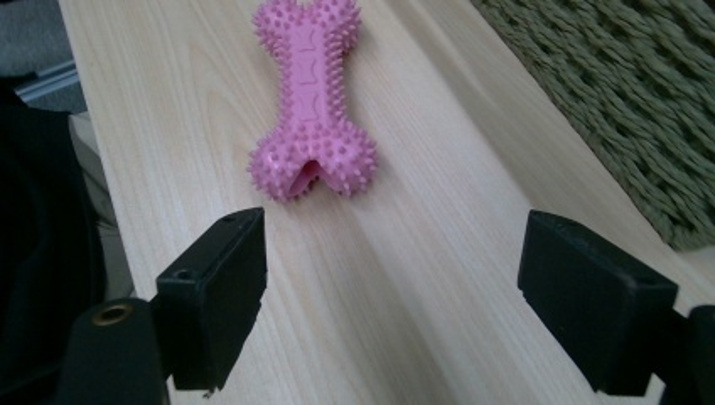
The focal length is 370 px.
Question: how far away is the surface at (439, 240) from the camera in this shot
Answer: From the look of it, the surface at (439, 240) is 16.9 cm from the camera.

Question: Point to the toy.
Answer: (311, 102)

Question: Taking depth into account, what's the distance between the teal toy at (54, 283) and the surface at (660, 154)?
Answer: I don't see the teal toy anywhere in the frame.

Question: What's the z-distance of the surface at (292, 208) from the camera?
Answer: From the look of it, the surface at (292, 208) is 18.1 cm from the camera.

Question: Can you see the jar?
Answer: no

